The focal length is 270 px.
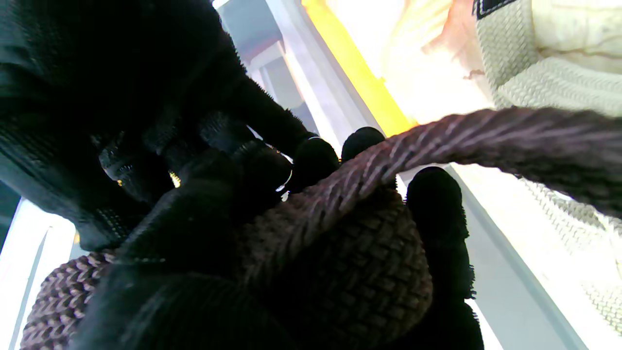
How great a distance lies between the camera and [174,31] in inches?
4.39

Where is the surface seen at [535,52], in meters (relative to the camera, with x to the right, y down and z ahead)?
(0.156, -0.088, 0.176)

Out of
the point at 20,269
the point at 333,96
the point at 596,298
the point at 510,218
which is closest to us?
the point at 596,298

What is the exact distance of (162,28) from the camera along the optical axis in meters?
0.11

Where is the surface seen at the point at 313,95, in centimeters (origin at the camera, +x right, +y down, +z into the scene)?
(2.2, -20.5, 61.6)

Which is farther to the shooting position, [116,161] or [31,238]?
[31,238]

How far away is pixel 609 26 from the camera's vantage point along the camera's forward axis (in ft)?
0.42

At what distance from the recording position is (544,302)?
13.15 inches

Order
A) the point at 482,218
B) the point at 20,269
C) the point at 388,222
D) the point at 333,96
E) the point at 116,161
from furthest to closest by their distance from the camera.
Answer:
the point at 20,269, the point at 333,96, the point at 482,218, the point at 116,161, the point at 388,222

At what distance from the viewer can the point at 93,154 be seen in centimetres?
9.1

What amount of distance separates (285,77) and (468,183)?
1.592ft

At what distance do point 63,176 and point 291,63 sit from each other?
69.0 centimetres

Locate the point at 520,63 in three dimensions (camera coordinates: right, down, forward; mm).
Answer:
(148, -82, 180)

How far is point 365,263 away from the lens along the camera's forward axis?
0.248ft

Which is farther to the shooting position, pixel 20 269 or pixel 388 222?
pixel 20 269

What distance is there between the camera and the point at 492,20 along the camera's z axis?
0.549 feet

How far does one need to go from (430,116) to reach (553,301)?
11.76 inches

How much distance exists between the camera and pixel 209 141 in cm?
13.4

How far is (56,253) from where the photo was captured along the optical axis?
0.64 meters

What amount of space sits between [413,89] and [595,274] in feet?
1.08

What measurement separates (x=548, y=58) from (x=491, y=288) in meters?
0.31

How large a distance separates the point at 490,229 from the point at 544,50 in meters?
0.29

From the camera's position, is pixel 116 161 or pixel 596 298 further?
pixel 596 298
